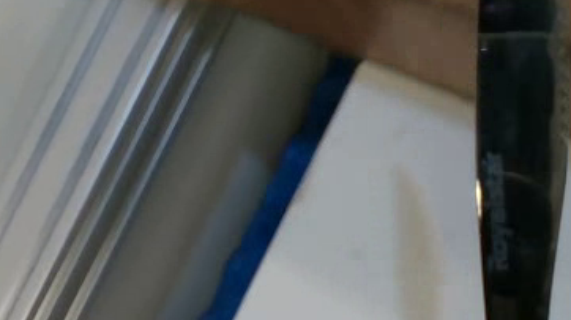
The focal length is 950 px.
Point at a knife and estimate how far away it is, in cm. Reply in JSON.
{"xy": [522, 65], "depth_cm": 16.0}
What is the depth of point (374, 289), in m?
0.49
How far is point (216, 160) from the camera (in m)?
0.69
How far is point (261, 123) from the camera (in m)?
0.72
